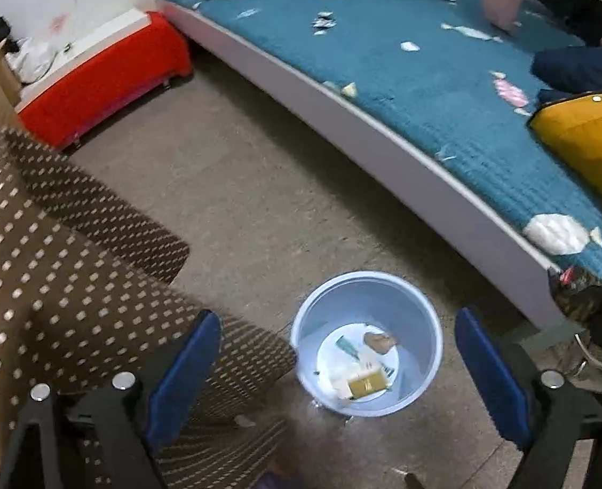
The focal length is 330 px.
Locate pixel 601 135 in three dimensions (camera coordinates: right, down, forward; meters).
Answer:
(0.436, -0.155, 0.308)

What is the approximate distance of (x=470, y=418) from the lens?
24.49 inches

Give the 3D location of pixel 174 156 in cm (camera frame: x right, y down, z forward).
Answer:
(-46.3, -30.7, 109.5)

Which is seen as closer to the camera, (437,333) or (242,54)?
(437,333)

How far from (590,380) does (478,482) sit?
1.419 feet

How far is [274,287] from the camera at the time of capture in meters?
0.833

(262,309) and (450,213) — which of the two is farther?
(262,309)

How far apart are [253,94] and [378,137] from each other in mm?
863

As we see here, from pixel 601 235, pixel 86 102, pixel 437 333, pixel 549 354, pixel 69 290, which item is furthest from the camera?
pixel 86 102

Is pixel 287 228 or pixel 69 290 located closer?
pixel 69 290

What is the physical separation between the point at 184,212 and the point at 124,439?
98.2 cm

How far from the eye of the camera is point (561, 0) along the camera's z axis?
23.53 inches

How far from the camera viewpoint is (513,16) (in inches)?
23.25

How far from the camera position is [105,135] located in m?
1.216

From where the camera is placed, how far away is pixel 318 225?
2.988ft

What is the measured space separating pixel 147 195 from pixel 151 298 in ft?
3.064

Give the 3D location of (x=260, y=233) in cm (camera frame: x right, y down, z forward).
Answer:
(-11.4, -3.0, 91.4)

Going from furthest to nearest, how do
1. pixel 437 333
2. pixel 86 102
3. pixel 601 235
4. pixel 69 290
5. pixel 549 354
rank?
pixel 86 102 → pixel 549 354 → pixel 437 333 → pixel 601 235 → pixel 69 290

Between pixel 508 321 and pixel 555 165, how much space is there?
18.68 inches

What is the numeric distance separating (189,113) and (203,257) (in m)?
0.667

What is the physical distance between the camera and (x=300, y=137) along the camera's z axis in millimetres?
1078

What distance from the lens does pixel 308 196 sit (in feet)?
3.144

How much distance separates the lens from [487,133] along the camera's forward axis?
46.3 cm
